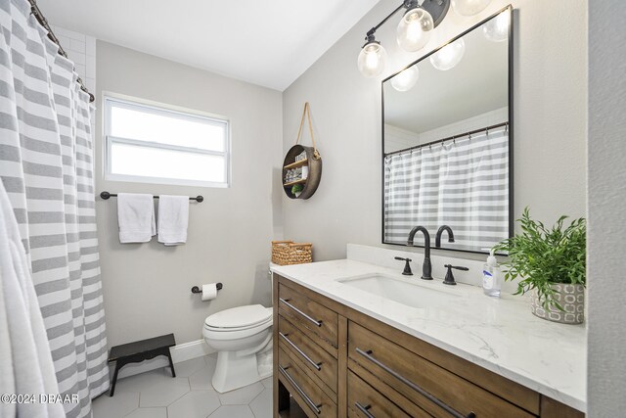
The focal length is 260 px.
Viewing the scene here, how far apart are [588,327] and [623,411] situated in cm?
11

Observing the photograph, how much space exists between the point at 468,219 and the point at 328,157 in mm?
1159

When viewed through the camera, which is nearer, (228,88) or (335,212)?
(335,212)

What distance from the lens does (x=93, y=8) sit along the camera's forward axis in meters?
1.68

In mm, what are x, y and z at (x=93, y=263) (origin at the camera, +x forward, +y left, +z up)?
(1732, 1473, -367)

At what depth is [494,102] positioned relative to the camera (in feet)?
3.56

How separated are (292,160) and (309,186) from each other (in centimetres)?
39

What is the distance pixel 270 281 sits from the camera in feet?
8.57

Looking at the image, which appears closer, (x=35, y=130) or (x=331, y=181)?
(x=35, y=130)

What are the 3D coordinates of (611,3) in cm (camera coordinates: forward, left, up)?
(37, -43, 29)

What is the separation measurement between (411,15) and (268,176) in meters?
1.85

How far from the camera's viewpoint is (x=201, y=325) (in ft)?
7.50

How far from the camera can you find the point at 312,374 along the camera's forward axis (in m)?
1.14

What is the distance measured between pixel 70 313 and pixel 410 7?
2090 mm

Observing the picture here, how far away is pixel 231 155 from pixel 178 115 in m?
0.56

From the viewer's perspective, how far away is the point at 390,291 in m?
1.34

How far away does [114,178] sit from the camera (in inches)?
80.6

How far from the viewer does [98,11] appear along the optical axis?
1708 millimetres

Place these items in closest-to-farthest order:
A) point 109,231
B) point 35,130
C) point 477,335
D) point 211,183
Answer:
1. point 477,335
2. point 35,130
3. point 109,231
4. point 211,183

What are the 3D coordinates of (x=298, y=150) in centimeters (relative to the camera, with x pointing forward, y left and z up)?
(227, 12, 52)

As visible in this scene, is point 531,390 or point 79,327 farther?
point 79,327

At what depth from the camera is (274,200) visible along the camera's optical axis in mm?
2686

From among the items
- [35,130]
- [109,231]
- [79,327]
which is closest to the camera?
[35,130]
